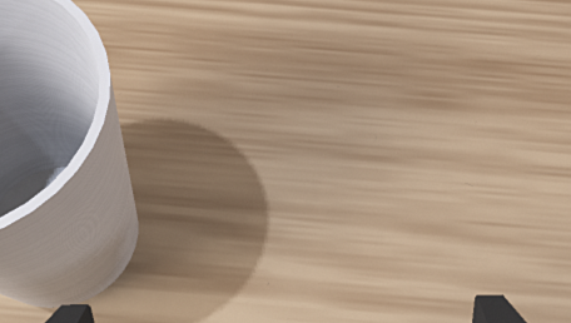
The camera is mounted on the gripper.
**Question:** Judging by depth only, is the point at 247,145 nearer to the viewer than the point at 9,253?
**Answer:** No

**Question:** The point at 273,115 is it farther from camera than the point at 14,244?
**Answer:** Yes

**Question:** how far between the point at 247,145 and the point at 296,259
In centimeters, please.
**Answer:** 5.6 cm

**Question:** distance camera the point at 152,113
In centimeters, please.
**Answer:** 32.7 cm

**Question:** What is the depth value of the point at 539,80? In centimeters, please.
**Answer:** 33.1 cm

